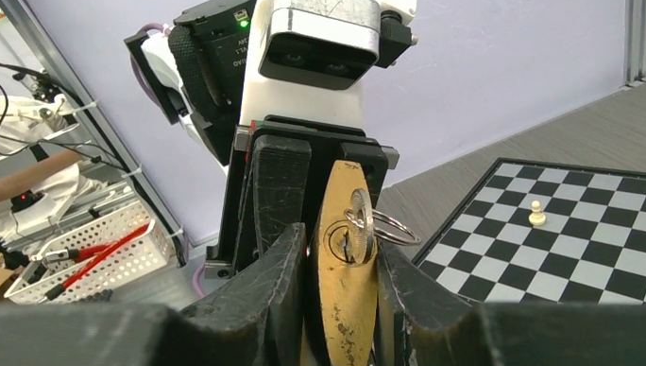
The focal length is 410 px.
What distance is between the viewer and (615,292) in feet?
1.342

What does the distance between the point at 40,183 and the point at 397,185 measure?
3.837 feet

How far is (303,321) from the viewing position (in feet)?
0.409

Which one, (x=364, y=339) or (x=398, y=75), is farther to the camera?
(x=398, y=75)

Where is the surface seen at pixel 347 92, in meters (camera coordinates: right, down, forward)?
(0.011, -0.041, 0.186)

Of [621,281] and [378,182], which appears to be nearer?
[378,182]

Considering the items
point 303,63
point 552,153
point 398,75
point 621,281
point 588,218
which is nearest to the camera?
point 303,63

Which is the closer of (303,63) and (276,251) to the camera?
(276,251)

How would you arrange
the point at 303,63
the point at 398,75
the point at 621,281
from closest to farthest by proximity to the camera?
the point at 303,63, the point at 621,281, the point at 398,75

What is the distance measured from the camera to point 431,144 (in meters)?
0.845

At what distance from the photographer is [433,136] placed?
836 millimetres

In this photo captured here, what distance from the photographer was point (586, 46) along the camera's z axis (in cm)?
80.1

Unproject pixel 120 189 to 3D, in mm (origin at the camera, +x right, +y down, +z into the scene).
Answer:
(-624, 21, 1296)

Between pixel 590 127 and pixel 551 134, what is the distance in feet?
0.220

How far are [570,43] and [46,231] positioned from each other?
143.0cm

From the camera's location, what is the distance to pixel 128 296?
0.782m

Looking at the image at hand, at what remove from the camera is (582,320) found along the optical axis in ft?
0.108

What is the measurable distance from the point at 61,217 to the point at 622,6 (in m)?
1.501

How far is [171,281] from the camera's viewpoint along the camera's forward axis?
77.5 centimetres

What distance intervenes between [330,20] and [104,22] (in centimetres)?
64.3

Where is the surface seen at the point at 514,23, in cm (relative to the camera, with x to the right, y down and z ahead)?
(36.4, -30.3, 75.7)

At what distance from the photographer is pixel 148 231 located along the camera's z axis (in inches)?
30.76

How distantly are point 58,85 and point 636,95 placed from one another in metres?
1.021
